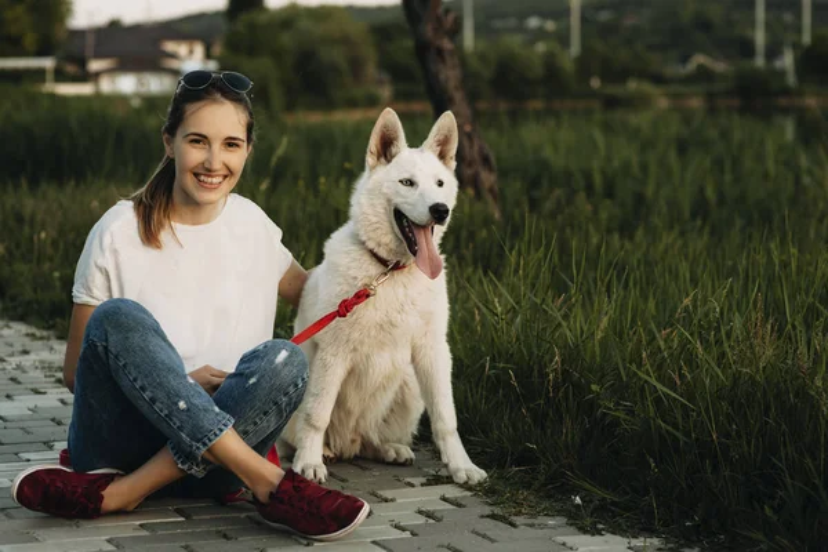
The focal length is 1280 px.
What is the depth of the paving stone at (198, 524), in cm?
439.8
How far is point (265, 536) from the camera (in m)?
4.273
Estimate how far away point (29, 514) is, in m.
4.465
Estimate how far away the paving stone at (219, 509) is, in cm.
459.4
